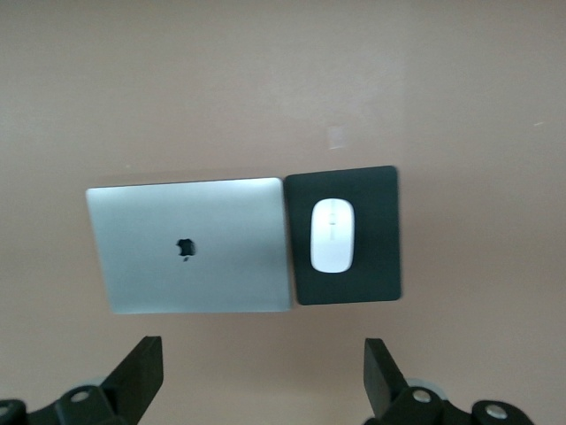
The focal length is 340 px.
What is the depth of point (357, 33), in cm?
44.9
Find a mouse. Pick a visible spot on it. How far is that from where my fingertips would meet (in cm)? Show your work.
Where the fingertips would meet: at (264, 346), depth ≈ 16.4 cm
Mouse: at (332, 212), depth ≈ 50.6 cm
Forward = object depth - fingertip depth = 50.6 - 16.4 = 34.2 cm
Right of the fingertips ≈ 8.0 cm
Down from the fingertips ≈ -6.7 cm
Straight-line distance = √(forward² + right² + down²) = √(34.2² + 8.0² + (-6.7)²) = 35.8 cm
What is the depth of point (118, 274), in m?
0.55
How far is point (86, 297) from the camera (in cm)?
58.3
